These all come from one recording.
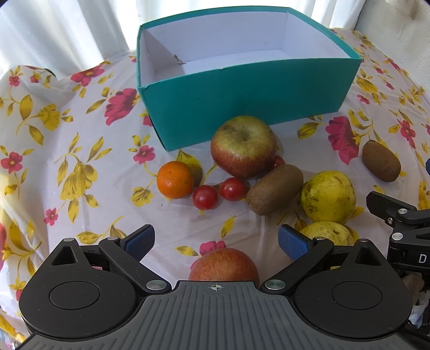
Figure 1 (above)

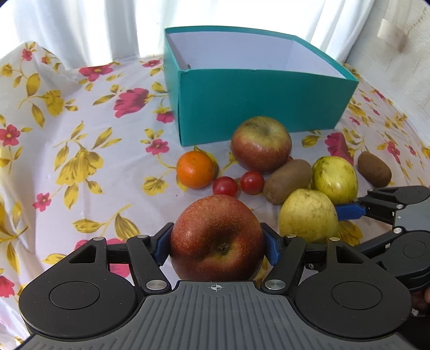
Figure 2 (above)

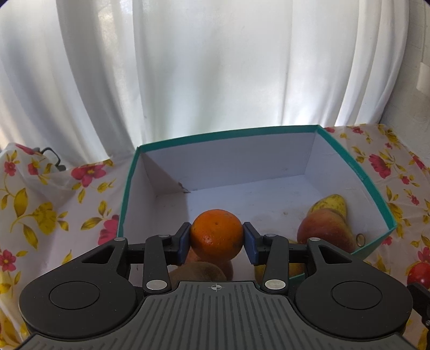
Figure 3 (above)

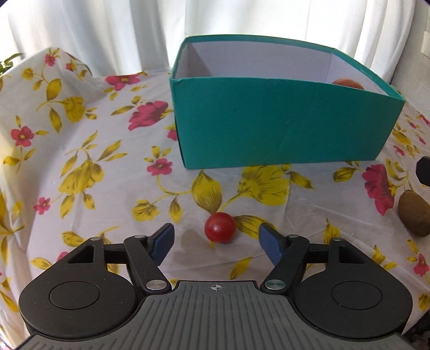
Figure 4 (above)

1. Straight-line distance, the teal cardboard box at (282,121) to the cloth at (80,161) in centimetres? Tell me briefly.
26.9cm
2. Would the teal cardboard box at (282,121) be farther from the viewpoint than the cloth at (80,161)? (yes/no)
No.
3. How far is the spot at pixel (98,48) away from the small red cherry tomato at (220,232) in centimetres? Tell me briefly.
~51.3cm
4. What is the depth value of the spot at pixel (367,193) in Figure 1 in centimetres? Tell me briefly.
21.0cm from the camera.
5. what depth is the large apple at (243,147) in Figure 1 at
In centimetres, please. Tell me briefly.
About 18.9cm from the camera.
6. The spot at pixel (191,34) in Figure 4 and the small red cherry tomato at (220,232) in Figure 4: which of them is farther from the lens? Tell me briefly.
The spot at pixel (191,34) in Figure 4, by depth.
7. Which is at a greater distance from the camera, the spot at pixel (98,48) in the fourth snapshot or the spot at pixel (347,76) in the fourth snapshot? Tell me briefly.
Farther: the spot at pixel (98,48) in the fourth snapshot
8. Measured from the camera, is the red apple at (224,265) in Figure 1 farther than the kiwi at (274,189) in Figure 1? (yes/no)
No.
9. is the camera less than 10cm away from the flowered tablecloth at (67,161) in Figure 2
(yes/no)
No.
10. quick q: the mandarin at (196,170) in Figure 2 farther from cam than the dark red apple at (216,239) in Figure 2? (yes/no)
Yes.
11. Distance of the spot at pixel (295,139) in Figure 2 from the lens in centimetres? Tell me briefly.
I'd estimate 28.8cm.
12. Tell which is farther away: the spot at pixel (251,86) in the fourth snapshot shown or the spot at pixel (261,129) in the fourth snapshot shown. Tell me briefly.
the spot at pixel (261,129) in the fourth snapshot shown
